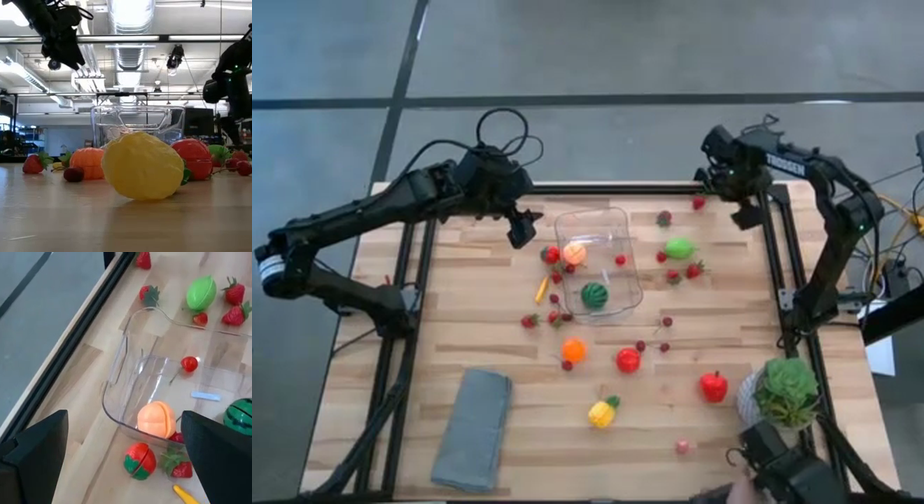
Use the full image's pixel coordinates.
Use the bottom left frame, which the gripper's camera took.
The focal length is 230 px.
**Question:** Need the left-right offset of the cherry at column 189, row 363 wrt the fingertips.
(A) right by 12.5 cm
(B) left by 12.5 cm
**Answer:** (A)

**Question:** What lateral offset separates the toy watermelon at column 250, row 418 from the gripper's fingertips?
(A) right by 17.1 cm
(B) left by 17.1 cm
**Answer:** (A)

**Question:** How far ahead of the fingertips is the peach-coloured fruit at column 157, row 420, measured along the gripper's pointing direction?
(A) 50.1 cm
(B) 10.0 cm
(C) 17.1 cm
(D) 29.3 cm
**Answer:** (C)

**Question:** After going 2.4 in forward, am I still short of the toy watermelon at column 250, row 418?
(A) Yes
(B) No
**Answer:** (A)

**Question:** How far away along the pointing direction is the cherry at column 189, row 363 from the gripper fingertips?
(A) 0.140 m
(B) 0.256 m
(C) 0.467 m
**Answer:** (B)

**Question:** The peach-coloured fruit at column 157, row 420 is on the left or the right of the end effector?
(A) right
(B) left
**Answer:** (A)

